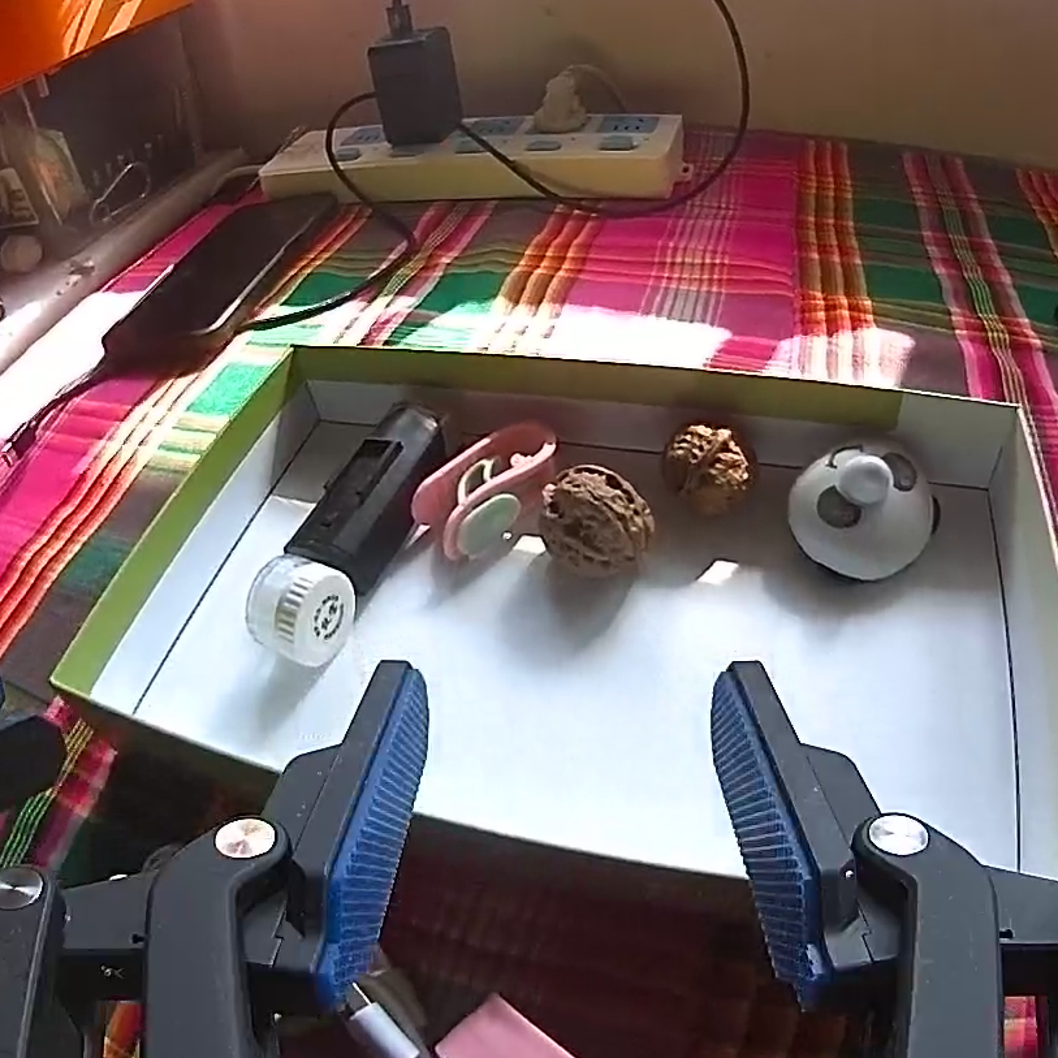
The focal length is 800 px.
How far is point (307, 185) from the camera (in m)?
0.450
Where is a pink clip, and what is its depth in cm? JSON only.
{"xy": [476, 499], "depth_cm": 23.0}
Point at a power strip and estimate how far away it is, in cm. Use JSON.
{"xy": [621, 152], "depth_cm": 40.0}
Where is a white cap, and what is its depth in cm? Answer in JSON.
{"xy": [303, 605], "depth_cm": 19.7}
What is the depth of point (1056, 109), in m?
0.404
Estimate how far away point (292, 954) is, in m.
0.065
